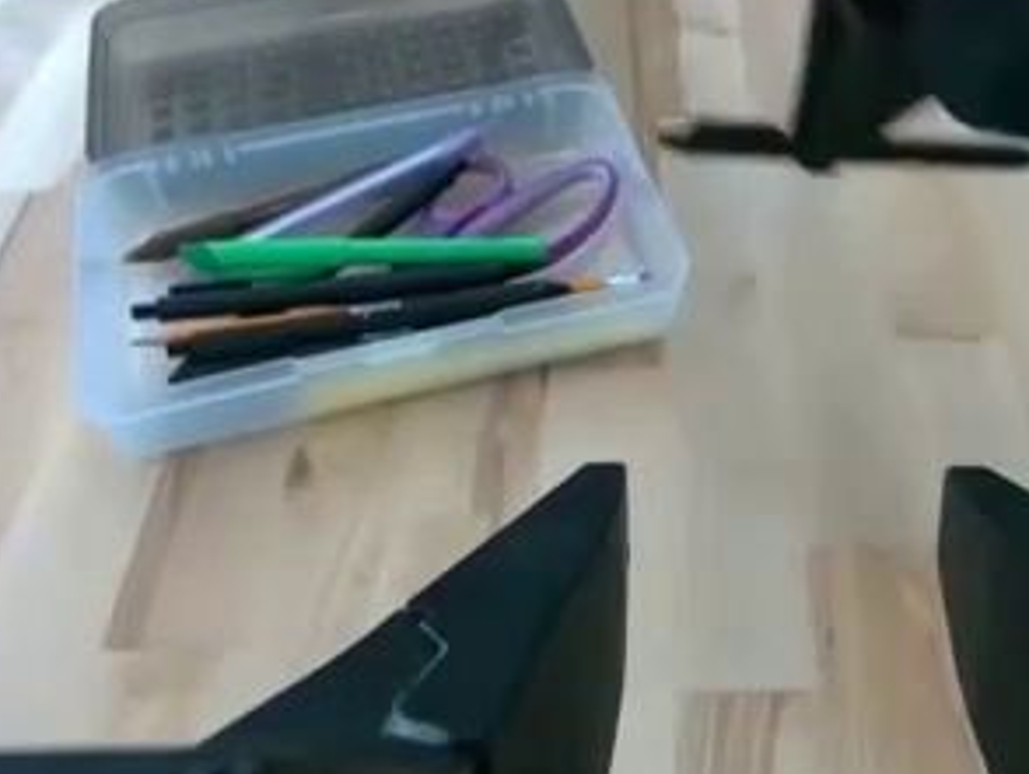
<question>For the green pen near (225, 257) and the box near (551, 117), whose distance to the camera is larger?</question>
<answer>Of the pair the green pen near (225, 257) and the box near (551, 117), the one farther out is the box.</answer>
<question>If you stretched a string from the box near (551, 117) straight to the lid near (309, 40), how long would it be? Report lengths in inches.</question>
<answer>The segment joining the box near (551, 117) and the lid near (309, 40) has a length of 5.3 inches.</answer>
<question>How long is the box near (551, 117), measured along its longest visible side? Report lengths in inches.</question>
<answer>End to end, the box near (551, 117) spans about 8.3 inches.</answer>
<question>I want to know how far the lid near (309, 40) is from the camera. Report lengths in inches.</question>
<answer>The camera sees the lid near (309, 40) at a depth of 20.4 inches.</answer>
